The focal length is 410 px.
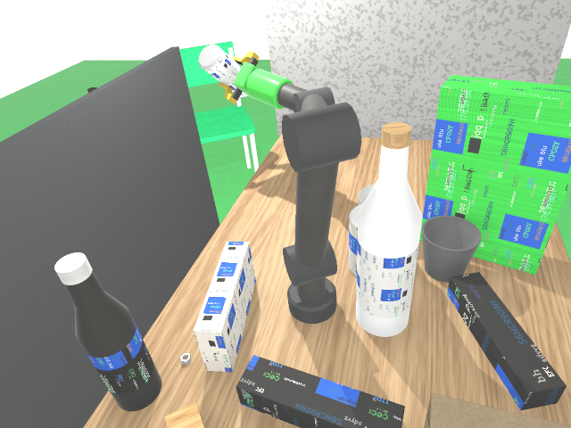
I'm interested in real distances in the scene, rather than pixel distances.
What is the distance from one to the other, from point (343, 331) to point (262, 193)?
0.405m

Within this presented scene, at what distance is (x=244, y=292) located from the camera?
610mm

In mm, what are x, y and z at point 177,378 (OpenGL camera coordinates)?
(-147, -223, -553)

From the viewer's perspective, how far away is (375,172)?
935mm

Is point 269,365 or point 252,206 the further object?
point 252,206

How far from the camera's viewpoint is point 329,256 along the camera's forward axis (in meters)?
0.555

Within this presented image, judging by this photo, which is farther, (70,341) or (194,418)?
(70,341)

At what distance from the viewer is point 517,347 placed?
0.504 m

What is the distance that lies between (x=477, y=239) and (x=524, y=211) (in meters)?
0.075

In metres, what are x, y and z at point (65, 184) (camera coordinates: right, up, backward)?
(-0.424, 0.058, -0.788)

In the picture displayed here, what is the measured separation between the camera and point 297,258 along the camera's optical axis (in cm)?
54.9

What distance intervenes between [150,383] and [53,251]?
40.2 centimetres

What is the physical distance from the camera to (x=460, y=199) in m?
0.644

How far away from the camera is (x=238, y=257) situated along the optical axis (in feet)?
2.000

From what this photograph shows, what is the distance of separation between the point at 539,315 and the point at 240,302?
42.8cm

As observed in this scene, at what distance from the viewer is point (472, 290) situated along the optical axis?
0.582 metres

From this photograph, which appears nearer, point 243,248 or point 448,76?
point 243,248
